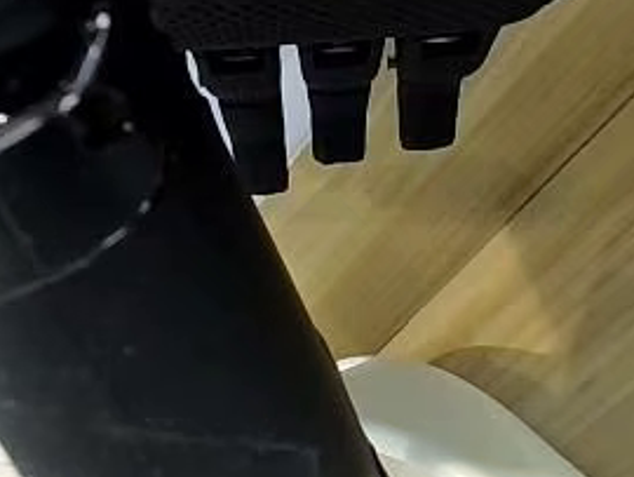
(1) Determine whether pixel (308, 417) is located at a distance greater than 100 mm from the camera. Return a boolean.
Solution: false
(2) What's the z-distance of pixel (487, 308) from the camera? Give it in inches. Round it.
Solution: It's roughly 10 in from the lens.
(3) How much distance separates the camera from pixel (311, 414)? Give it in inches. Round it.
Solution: I'd estimate 3 in.
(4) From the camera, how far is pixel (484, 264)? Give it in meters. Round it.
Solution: It's about 0.24 m away.
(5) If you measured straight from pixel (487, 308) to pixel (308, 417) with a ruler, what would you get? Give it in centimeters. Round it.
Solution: Close to 18 cm.
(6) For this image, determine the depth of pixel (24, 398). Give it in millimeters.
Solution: Maybe 61 mm.
